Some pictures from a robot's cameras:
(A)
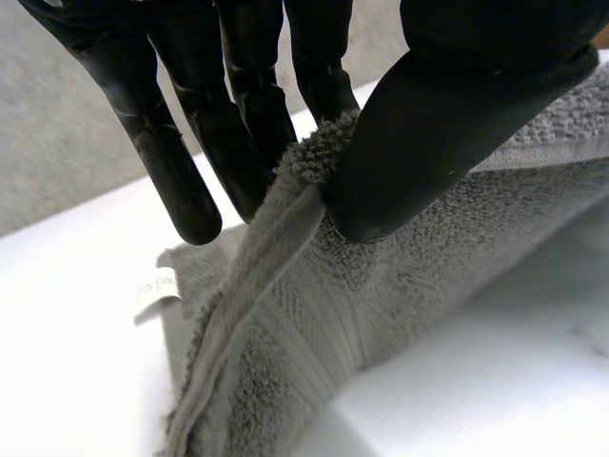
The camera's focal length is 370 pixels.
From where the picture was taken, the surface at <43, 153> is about 58.8 cm away.
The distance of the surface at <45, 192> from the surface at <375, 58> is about 75.0 cm.
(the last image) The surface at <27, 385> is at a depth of 30.5 cm.
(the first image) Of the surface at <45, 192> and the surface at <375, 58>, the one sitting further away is the surface at <375, 58>.
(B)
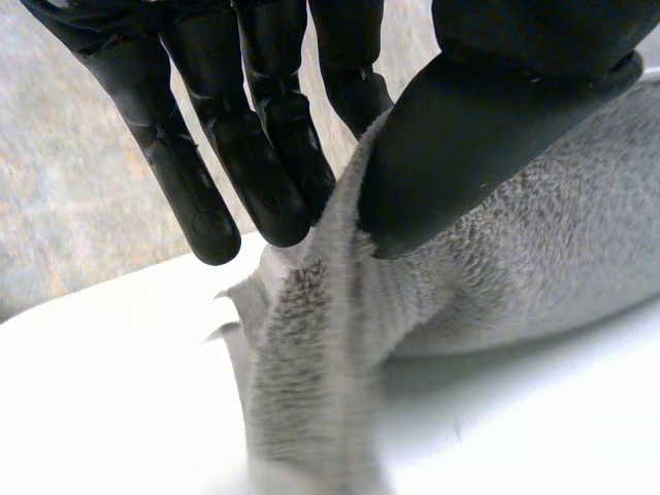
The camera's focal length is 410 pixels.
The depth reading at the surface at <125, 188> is 59.7 cm.
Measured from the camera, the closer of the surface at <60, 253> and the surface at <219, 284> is the surface at <219, 284>.
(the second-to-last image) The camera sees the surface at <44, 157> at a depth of 59.1 cm.
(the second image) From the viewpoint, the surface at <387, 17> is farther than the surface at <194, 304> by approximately 19.0 cm.
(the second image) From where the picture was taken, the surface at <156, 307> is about 48.3 cm away.
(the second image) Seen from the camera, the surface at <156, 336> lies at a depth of 41.1 cm.
